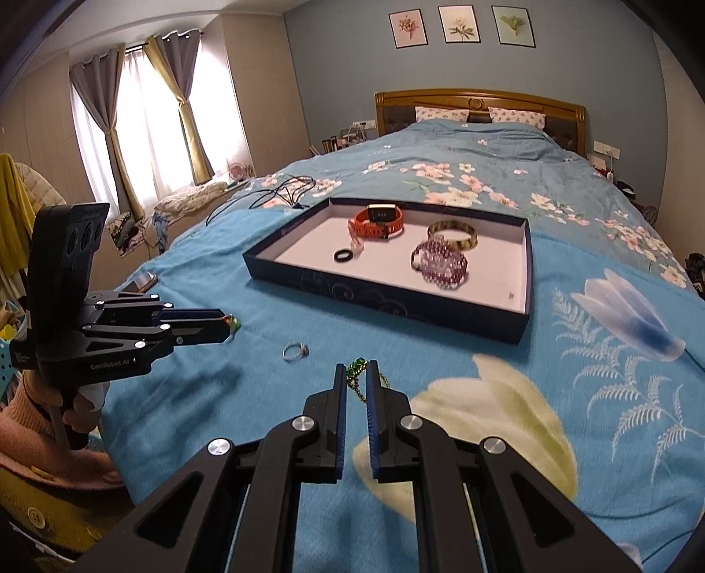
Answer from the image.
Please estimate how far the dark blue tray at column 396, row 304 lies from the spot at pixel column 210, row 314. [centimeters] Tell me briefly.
Estimated: 15 centimetres.
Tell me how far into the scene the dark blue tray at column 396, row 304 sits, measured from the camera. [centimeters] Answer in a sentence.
It's roughly 22 centimetres from the lens.
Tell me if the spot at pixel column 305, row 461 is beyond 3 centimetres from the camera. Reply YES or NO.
YES.
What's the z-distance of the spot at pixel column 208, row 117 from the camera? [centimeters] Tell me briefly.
186 centimetres from the camera.
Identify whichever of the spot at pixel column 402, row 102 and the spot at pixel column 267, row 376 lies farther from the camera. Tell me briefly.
Looks like the spot at pixel column 402, row 102.
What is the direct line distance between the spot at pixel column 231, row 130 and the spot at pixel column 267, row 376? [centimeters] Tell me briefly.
278 centimetres
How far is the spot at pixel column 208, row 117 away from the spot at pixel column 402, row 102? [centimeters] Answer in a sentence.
The distance is about 182 centimetres.
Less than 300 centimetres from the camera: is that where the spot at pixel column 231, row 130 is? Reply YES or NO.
YES.
